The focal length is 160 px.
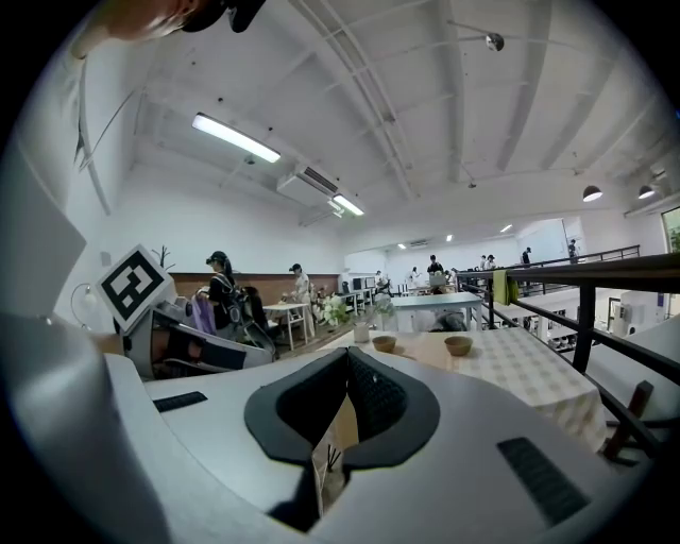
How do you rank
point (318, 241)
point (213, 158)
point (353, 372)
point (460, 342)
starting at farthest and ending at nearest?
point (318, 241) → point (213, 158) → point (460, 342) → point (353, 372)

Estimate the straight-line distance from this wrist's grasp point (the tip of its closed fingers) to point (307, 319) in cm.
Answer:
295.7

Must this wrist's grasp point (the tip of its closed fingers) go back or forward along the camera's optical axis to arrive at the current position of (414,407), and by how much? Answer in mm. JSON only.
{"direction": "back", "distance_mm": 60}

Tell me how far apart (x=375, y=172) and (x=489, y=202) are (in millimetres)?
2900

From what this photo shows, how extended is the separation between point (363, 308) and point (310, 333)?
2.976 meters

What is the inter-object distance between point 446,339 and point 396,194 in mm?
4356

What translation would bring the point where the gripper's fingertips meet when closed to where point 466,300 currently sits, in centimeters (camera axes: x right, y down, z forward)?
(125.1, 23.6, 131.5)

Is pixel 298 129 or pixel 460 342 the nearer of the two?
pixel 460 342

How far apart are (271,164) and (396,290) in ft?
17.161

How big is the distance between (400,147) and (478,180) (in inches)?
82.02

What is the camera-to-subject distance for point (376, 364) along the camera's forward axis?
0.268ft

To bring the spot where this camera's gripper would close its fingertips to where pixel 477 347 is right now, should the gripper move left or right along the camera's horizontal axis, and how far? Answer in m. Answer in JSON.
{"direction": "right", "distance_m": 0.525}

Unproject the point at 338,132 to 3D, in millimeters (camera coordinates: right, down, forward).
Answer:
(-126, -2224, 2077)

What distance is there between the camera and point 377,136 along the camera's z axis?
2095mm

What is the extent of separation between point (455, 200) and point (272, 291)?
4920 millimetres

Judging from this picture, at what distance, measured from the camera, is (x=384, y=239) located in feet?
15.315

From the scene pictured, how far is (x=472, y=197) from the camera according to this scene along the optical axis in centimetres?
319.7

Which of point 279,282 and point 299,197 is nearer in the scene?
point 299,197

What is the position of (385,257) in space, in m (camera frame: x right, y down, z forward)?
(1.421, -0.532, 5.773)

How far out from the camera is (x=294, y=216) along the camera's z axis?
3.897m

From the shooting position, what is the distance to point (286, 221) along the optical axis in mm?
3654

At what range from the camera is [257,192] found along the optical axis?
9.548ft

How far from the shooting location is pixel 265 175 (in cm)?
255.0

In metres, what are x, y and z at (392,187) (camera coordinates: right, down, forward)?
(1.174, -2.153, 3.727)

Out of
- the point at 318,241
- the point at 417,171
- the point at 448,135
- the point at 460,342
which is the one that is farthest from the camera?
the point at 318,241

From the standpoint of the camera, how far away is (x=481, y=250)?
13.464ft

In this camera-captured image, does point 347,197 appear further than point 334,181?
Yes
